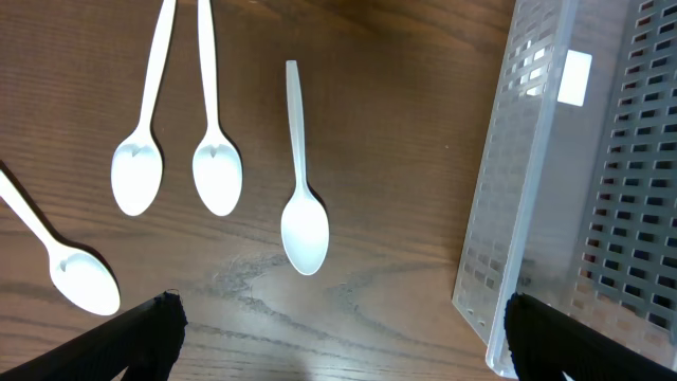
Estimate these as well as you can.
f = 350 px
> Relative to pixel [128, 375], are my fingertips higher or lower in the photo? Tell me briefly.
The fingertips are higher in the photo.
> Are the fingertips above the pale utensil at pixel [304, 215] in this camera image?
No.
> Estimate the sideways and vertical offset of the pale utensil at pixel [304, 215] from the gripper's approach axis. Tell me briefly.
It's 30 mm to the left and 68 mm down.
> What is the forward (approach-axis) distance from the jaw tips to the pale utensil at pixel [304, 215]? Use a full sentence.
The remaining forward travel before the fingers are even with the pale utensil at pixel [304, 215] is 171 mm.
